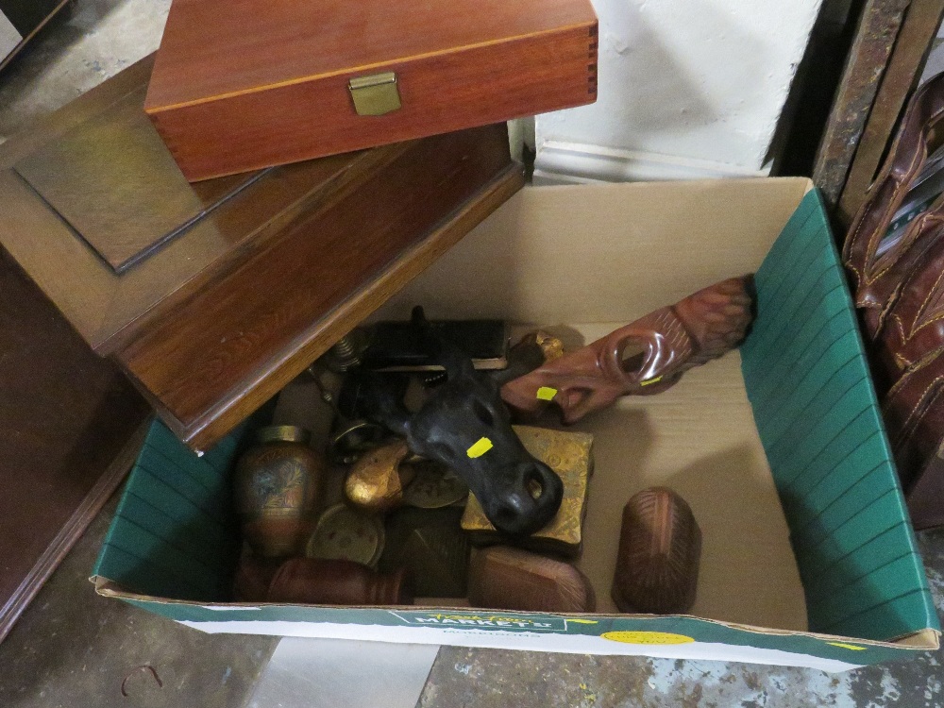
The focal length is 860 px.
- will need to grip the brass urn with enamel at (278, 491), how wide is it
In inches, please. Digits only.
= 2.8
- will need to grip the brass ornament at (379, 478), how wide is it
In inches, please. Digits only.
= 2.0
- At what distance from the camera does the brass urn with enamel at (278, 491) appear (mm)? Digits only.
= 735
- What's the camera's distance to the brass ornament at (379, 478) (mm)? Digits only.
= 746
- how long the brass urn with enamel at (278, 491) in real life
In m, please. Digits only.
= 0.113
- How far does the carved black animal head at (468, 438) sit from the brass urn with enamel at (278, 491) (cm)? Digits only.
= 17.3
